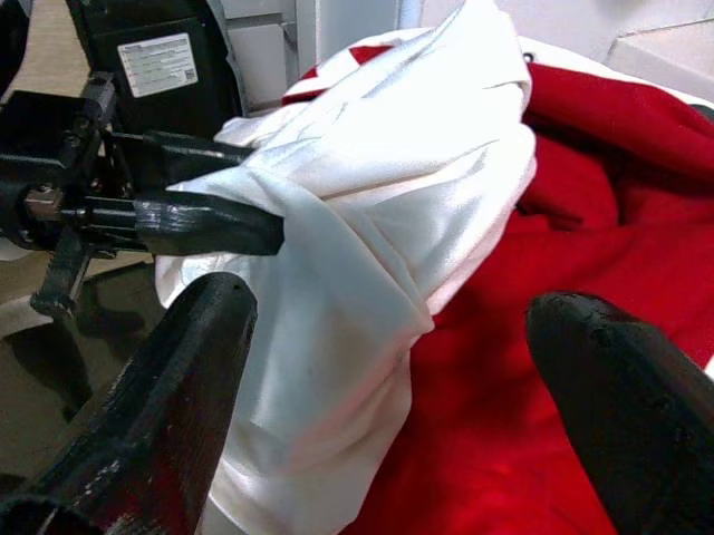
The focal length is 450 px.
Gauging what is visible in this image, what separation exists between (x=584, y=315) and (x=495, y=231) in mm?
47

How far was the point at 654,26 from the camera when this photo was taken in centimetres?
38.7

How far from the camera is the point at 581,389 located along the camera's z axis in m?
0.082

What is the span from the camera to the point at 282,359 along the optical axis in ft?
0.459

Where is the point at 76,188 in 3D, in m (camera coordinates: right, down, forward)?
(-0.096, -0.025, 0.156)

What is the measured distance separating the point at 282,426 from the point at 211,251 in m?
0.064

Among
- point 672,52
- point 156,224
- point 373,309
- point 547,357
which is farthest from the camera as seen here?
point 672,52

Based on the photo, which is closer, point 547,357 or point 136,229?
point 547,357

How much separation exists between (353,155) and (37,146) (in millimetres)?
103

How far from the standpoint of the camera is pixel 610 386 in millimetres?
74

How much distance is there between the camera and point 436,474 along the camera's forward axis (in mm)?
141

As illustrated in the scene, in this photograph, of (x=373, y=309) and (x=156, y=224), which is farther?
(x=156, y=224)

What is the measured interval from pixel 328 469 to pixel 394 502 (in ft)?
0.079

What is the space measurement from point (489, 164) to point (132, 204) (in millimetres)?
117

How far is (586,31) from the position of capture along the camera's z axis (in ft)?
1.190

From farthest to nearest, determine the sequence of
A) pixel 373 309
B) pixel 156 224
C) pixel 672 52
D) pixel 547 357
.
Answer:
pixel 672 52, pixel 156 224, pixel 373 309, pixel 547 357

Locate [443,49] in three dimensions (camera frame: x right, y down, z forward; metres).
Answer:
(0.027, -0.064, 0.137)

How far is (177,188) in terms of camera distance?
0.519ft

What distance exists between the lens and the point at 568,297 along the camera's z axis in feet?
0.310

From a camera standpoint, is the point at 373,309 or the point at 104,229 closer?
the point at 373,309

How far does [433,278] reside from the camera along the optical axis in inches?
4.64

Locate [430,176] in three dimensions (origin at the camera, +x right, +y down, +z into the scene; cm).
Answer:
(2.1, -2.5, 13.1)

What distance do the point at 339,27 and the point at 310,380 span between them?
0.332 m
